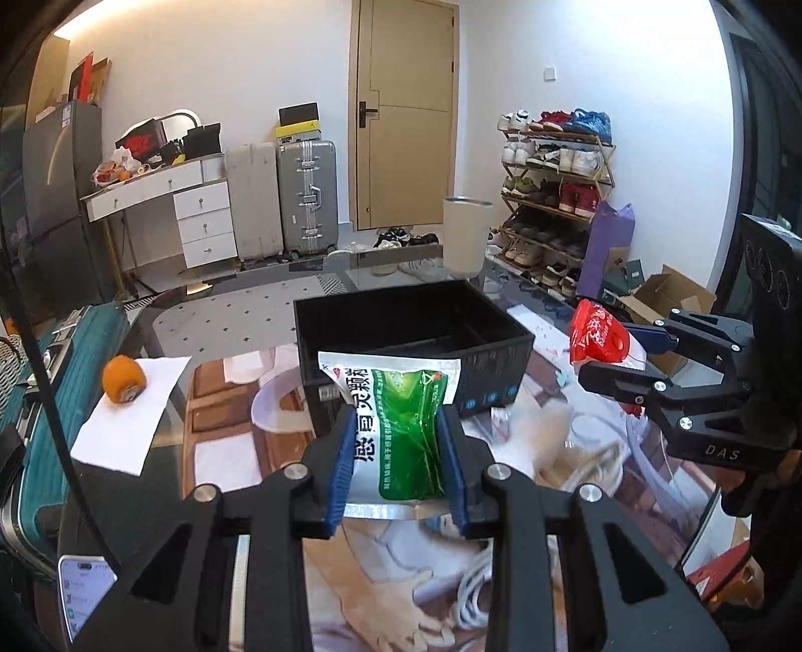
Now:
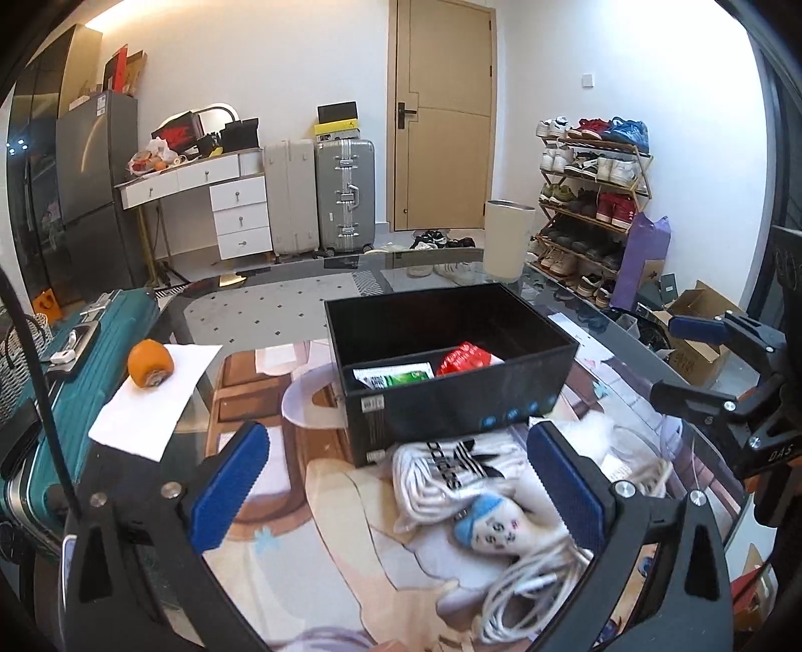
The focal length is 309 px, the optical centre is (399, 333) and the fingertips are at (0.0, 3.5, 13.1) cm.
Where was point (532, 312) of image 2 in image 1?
[490, 306]
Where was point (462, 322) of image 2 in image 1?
[425, 317]
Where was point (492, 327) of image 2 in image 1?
[456, 321]
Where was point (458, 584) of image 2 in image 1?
[431, 573]
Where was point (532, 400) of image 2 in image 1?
[491, 391]
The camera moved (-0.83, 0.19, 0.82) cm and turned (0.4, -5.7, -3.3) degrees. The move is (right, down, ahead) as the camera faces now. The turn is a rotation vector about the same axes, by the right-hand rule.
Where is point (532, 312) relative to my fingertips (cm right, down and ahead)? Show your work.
In image 1: (490, 306)
Lens distortion: small
Without the rotation = (490, 306) rotated by (-0.4, 5.7, 3.3) degrees = (526, 314)
Shift in x = 526 - 532 = -6 px, too small to triangulate
Estimated depth ≈ 25.3 cm
Right of the camera ≈ 11.7 cm
Down from the camera ≈ -1.8 cm
From the fingertips = (right, down, depth) - fingertips = (11.7, -1.8, 25.3) - (0.0, 3.5, 13.1) = (11.7, -5.3, 12.2) cm
Between the fingers? no
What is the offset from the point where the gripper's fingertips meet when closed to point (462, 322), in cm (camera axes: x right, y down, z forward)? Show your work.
In image 1: (425, 317)
Lens distortion: small
Without the rotation = (425, 317) rotated by (-0.4, 5.7, 3.3) degrees = (457, 321)
Shift in x = 457 - 462 = -5 px, too small to triangulate
Estimated depth ≈ 30.3 cm
Right of the camera = (x - centre x) × depth / focal length = (462 - 399) × 30.3 / 309 = 6.2 cm
Down from the camera = (y - centre y) × depth / focal length = (322 - 333) × 30.3 / 309 = -1.1 cm
From the fingertips = (right, down, depth) - fingertips = (6.2, -1.1, 30.3) - (0.0, 3.5, 13.1) = (6.2, -4.6, 17.2) cm
Between the fingers? no
